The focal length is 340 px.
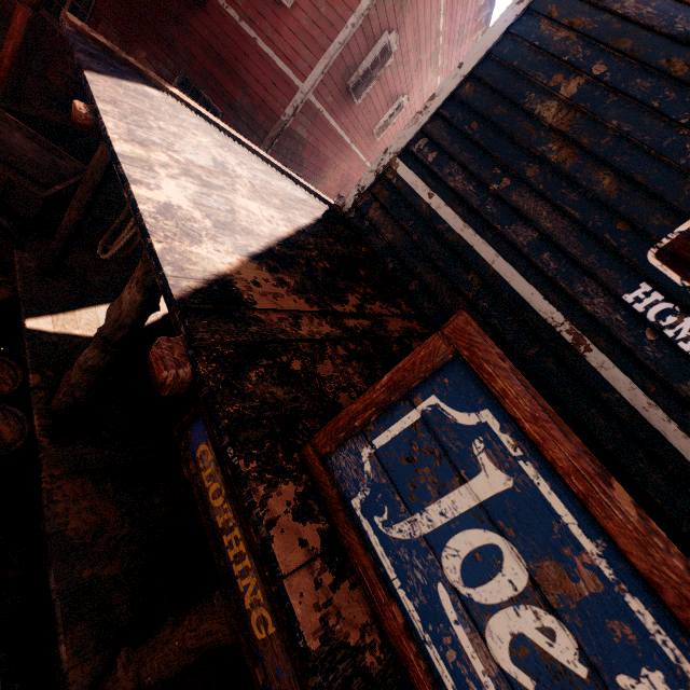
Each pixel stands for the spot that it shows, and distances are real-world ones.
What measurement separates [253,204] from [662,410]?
3394mm

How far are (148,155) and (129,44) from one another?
916 centimetres

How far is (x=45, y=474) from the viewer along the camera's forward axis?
10.4 ft

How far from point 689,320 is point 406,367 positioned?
2.38 m

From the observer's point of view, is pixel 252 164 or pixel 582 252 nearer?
pixel 582 252

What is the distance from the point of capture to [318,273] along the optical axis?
2.70 m

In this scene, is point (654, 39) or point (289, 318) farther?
point (654, 39)

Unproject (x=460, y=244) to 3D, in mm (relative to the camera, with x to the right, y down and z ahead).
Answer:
(1089, -947, 3240)

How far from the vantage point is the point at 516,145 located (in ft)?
10.1

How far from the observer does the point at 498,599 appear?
103 centimetres

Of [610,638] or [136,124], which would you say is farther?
[136,124]

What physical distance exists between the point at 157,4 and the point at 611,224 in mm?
10803

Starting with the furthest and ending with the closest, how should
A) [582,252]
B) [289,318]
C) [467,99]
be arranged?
[467,99] → [582,252] → [289,318]

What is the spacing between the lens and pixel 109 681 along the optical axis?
7.96ft

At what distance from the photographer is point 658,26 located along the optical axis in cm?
259

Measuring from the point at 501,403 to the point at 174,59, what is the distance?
432 inches

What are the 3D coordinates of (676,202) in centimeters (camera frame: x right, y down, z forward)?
(233, -100, 242)

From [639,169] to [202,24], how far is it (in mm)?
9694

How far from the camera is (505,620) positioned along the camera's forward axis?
1.02 metres

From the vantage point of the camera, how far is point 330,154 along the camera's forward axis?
11367 millimetres

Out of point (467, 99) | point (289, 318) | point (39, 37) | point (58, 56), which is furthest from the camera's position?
point (58, 56)

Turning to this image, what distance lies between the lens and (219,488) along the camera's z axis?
1.81m

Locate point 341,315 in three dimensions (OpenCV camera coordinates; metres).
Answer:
(-0.03, -0.21, 2.50)
